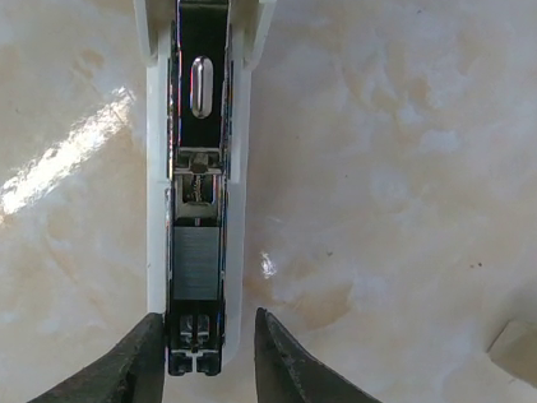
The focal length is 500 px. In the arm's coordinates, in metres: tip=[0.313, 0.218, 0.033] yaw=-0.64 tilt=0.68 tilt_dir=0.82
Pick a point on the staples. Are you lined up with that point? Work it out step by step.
Staples: at (195, 260)
Spot straight below the gripper: (210, 323)
Error right in the image ≈ -0.005 m
Error up in the image ≈ 0.021 m
Image right, in the arm's axes = (cos(yaw), sin(yaw)) = (cos(-0.64), sin(-0.64)) = (0.802, -0.597)
Image up, in the arm's axes = (-sin(yaw), cos(yaw)) = (0.597, 0.802)
Move = error right * image right + error up * image up = -0.005 * (0.802, -0.597) + 0.021 * (0.597, 0.802) = (0.009, 0.020) m
Target = tip + move = (0.313, 0.218) + (0.009, 0.020) = (0.322, 0.238) m
Length of the move = sqrt(0.009^2 + 0.020^2) = 0.022 m
Lined up (within 0.02 m)? 0.022 >= 0.02, so no
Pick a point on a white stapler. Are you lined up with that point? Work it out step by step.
White stapler: at (195, 137)
Spot straight below the gripper: (210, 323)
Error right in the image ≈ -0.005 m
Error up in the image ≈ 0.054 m
Image right, in the arm's axes = (cos(yaw), sin(yaw)) = (cos(-0.64), sin(-0.64)) = (0.802, -0.597)
Image up, in the arm's axes = (-sin(yaw), cos(yaw)) = (0.597, 0.802)
Move = error right * image right + error up * image up = -0.005 * (0.802, -0.597) + 0.054 * (0.597, 0.802) = (0.028, 0.046) m
Target = tip + move = (0.313, 0.218) + (0.028, 0.046) = (0.341, 0.264) m
Length of the move = sqrt(0.028^2 + 0.046^2) = 0.054 m
Lined up (within 0.02 m)? 0.054 >= 0.02, so no
